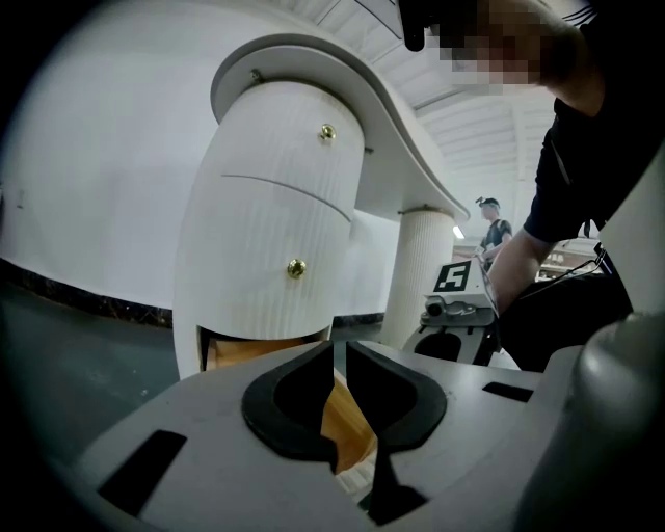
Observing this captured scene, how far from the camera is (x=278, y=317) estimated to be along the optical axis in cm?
20.3

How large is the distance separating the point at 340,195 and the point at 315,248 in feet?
0.340

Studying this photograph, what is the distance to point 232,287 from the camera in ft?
0.586

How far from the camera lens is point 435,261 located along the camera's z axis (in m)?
0.609

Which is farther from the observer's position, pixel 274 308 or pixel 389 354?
pixel 274 308

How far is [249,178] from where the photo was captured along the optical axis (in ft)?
0.580

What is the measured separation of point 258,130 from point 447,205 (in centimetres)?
68.4

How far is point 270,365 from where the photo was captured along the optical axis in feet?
0.238

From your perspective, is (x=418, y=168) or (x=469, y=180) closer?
(x=418, y=168)

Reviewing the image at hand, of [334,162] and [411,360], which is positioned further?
[334,162]

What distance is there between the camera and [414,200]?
22.92 inches

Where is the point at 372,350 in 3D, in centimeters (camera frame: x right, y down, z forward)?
(2.2, 5.2, 8.7)

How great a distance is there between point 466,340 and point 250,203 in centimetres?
30.8

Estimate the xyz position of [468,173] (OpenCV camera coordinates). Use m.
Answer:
(2.394, -1.671, 2.103)

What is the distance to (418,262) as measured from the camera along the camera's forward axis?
644 mm

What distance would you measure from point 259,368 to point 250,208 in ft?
0.599

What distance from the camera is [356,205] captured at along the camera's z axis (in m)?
0.763

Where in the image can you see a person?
[491, 217]
